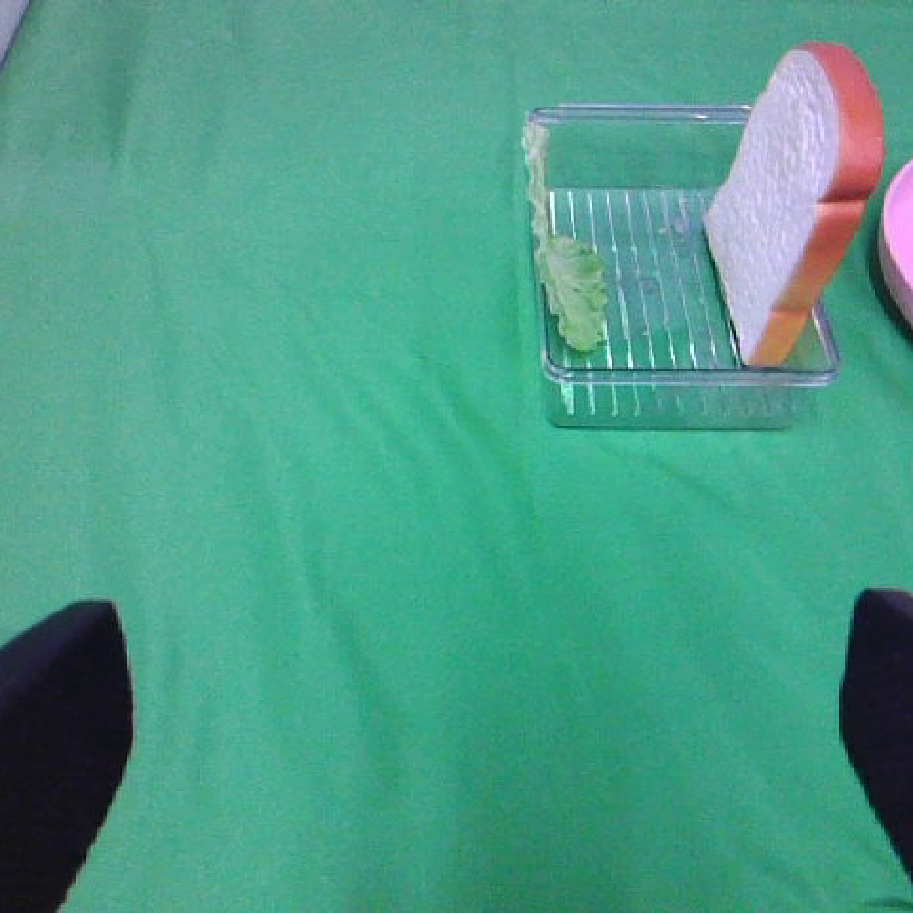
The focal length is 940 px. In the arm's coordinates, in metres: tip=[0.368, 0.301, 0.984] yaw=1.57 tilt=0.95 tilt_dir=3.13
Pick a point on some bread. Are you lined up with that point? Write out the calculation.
Bread: pixel (782, 219)
Going straight down, the gripper lands at: (458, 907)
Offset right in the image ≈ 0.144 m
Offset up in the image ≈ 0.274 m
Image right, in the arm's axes = (cos(yaw), sin(yaw)) = (cos(1.57), sin(1.57)) = (0.001, 1.000)
Image up, in the arm's axes = (-sin(yaw), cos(yaw)) = (-1.000, 0.001)
Move = offset right × image right + offset up × image up = 0.144 × (0.001, 1.000) + 0.274 × (-1.000, 0.001) = (-0.274, 0.144) m
New position = tip + move = (0.368, 0.301) + (-0.274, 0.144) = (0.094, 0.445) m
Distance to move = √((-0.274)² + 0.144²) = 0.310 m
Lined up (within 0.02 m)? 0.310 ≥ 0.02, so no
